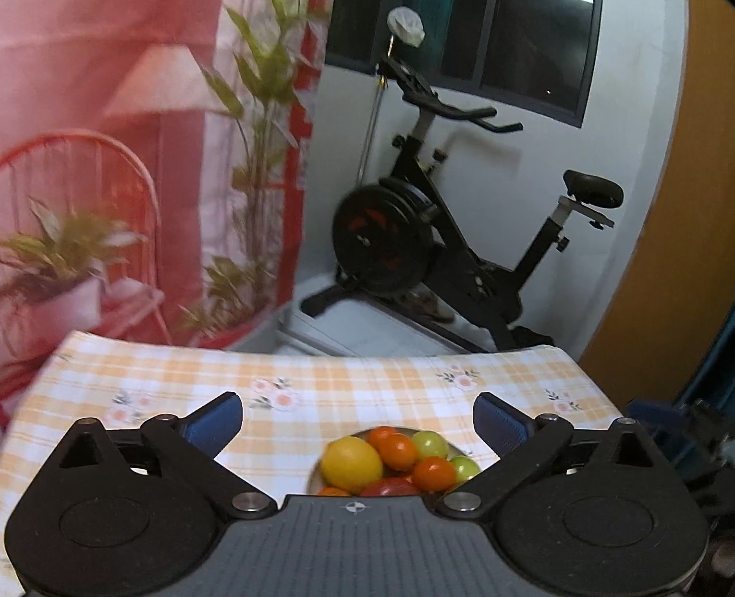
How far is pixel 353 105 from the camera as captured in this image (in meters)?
1.421

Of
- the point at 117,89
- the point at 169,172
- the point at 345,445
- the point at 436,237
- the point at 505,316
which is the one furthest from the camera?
the point at 436,237

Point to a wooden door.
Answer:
(691, 226)

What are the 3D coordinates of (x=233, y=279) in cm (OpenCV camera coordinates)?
(-32.9, -4.9, 84.5)

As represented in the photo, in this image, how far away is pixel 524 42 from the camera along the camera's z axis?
1157 mm

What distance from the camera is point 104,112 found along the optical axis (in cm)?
37.5

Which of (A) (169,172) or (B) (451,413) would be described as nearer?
(B) (451,413)

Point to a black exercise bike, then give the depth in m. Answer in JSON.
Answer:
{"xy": [441, 245], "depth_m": 1.327}

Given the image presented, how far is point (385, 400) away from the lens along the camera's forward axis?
18.29 inches

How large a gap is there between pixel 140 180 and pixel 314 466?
52.8 centimetres

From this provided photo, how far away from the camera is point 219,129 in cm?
62.0

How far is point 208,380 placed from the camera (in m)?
0.432

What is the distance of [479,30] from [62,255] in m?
1.751

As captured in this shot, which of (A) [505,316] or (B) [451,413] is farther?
(A) [505,316]

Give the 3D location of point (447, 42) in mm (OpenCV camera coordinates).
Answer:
(395, -1234, 1373)

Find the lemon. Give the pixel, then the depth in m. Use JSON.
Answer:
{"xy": [352, 464], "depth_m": 0.310}

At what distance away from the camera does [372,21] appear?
1.398 m

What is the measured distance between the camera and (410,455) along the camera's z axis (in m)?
0.329

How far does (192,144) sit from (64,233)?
29.4cm

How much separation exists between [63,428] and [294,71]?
0.854 m
